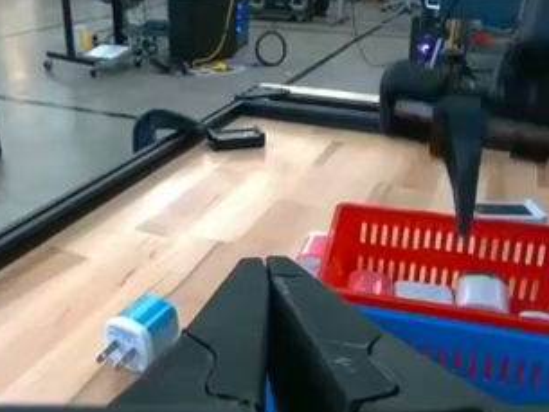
### Which object has the greater depth, the surface at x=441, y=220 or the blue plug located at x=141, y=333?
1: the blue plug located at x=141, y=333 2: the surface at x=441, y=220
2

### How far from the camera would you say the surface at x=236, y=204 is?
1: 54 cm 2: 25 cm
1

### Need depth of the surface at x=441, y=373 from the camera.
1: 10 cm 2: 7 cm 3: 3 cm 4: 4 cm
2

### how far away is the surface at x=33, y=83 from the camera in this shot
1: 241 cm 2: 1045 cm 3: 641 cm 4: 393 cm
4

### delta depth the surface at x=238, y=108 vs the surface at x=377, y=155?
1: 22 cm 2: 8 cm 3: 11 cm 4: 16 cm
3

### At what distance from the camera does the surface at x=139, y=240 appear?
1: 28 cm 2: 80 cm 3: 47 cm
3

